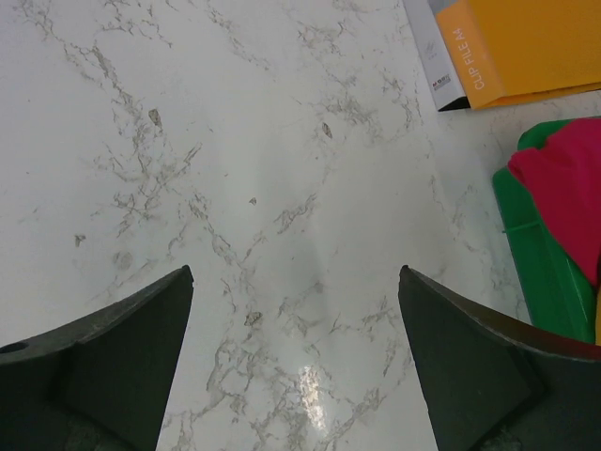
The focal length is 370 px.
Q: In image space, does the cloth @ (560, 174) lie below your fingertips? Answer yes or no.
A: No.
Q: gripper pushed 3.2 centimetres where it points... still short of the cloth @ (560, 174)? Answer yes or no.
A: yes
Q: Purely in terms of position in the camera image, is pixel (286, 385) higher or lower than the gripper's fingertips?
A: Pixel (286, 385) is lower in the camera image.
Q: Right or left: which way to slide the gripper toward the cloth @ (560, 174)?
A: I'm going with right.
